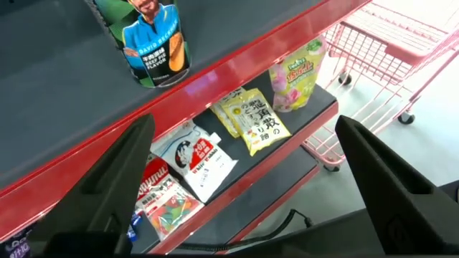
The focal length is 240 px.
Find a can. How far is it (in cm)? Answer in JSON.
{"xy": [145, 29], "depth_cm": 18.6}
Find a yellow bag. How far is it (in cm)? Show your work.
Location: (257, 122)
Edge pixels: (237, 130), (272, 110)
Size in pixels = sqrt((272 - 237)**2 + (130 - 110)**2) = 40 px
Physical size ~ 12.4 cm
Distance from the camera = focal length * physical size / size in pixels = 240 * 12.4 / 40 = 74.4 cm
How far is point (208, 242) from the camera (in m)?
0.94
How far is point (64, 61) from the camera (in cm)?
28.6
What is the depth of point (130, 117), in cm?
23.2
